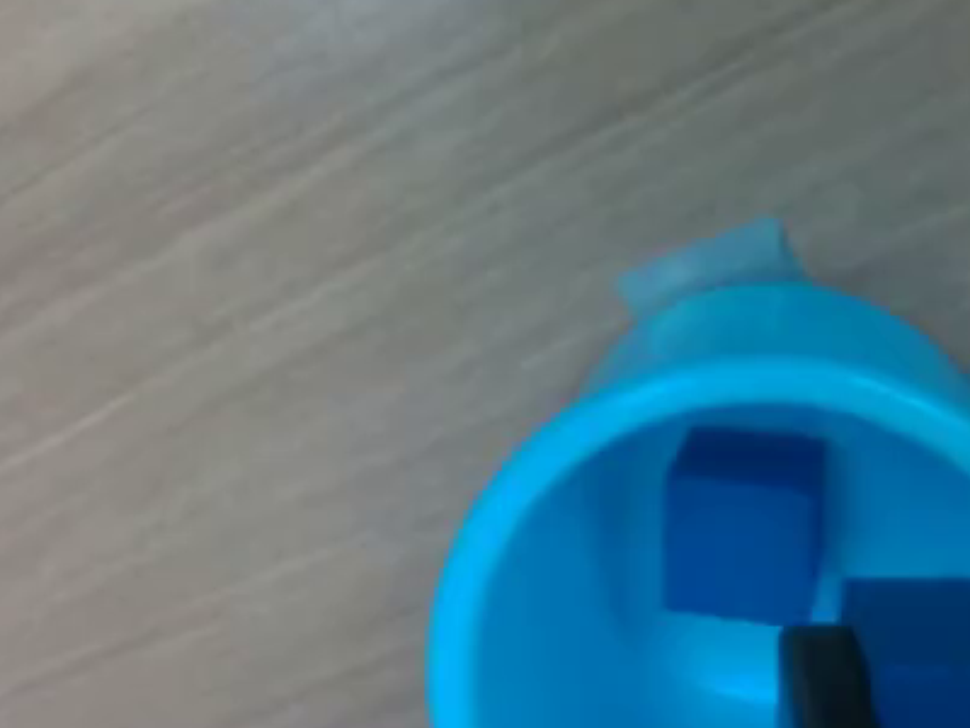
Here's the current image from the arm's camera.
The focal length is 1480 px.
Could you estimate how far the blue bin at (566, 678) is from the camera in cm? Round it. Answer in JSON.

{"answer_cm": 26}

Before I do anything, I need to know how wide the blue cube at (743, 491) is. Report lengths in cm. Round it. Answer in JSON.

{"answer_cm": 3}

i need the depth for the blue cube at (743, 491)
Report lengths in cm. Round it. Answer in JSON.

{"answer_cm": 25}

